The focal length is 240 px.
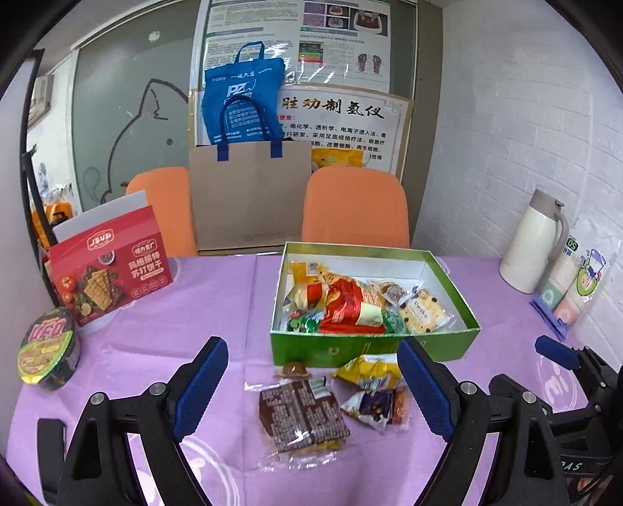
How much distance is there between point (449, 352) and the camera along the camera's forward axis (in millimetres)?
286

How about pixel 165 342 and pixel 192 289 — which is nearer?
pixel 165 342

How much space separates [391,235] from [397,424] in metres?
0.65

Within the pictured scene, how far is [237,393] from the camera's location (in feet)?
0.82

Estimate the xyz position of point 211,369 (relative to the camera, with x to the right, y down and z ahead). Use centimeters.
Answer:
(-4.3, 4.1, 9.0)

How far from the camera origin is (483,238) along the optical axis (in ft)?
2.28

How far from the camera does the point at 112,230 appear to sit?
0.982 ft

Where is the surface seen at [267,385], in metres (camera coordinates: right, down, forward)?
(-0.056, 0.136, 0.266)

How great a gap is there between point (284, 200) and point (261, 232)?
0.463 ft

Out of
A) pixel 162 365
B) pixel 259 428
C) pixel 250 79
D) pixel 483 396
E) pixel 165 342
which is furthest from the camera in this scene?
pixel 250 79

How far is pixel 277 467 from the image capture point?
0.600ft

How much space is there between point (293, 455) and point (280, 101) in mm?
1082

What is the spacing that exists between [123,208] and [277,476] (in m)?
0.47

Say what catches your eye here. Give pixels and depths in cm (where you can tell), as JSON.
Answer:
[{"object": "brown cardboard sheet", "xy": [249, 195], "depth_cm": 76.3}, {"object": "red cracker box", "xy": [111, 273], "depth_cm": 30.5}, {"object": "small dark-printed packet", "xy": [376, 407], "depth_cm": 21.5}, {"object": "green open-topped box", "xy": [374, 348], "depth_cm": 26.9}, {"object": "round instant-noodle bowl", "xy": [49, 350]}, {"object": "yellow packet", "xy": [368, 372], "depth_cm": 21.8}]

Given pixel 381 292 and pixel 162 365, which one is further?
pixel 381 292

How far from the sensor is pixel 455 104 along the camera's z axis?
27.02 inches

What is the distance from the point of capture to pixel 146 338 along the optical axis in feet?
0.97

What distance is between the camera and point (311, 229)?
2.415 ft
